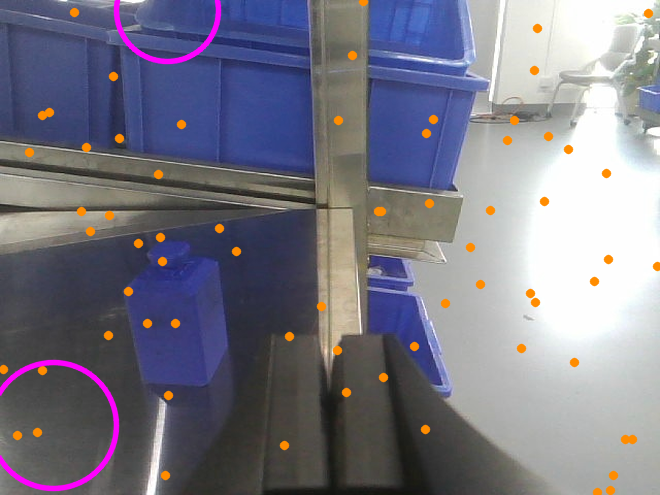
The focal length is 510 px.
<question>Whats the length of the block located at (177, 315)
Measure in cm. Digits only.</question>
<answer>9.2</answer>
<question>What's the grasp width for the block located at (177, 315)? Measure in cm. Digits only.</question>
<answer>5.8</answer>
